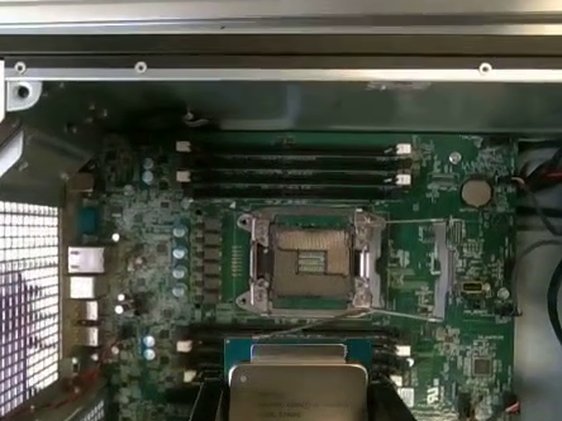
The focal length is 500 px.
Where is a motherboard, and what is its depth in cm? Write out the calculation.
Position in the image: (295, 268)
Edges: (99, 326), (513, 334)
Span in pixels = √((513 − 99)² + (334 − 326)²) = 414 px
True span ≈ 29.4 cm
Depth = focal length × true span / span in pixels = 500 × 29.4 / 414 = 35.5 cm
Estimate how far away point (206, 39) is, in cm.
20.1
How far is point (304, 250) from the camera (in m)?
0.347
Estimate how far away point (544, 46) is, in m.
0.196
